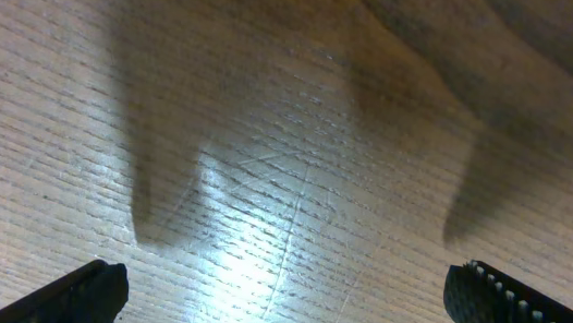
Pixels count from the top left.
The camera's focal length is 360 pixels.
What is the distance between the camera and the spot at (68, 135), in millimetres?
Somewhere near 95 mm.
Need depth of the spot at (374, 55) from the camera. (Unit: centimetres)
Roughly 8.4 cm.
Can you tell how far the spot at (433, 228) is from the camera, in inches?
4.1 in, roughly.
